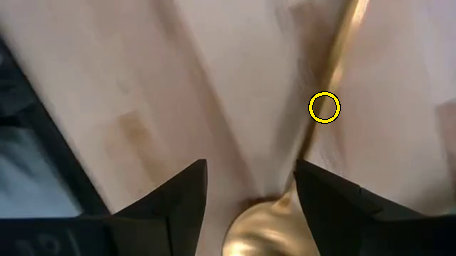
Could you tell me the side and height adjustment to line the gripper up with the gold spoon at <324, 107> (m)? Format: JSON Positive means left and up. {"left_m": -0.033, "up_m": 0.027}
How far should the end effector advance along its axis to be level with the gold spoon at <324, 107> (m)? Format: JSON {"value_m": 0.009}
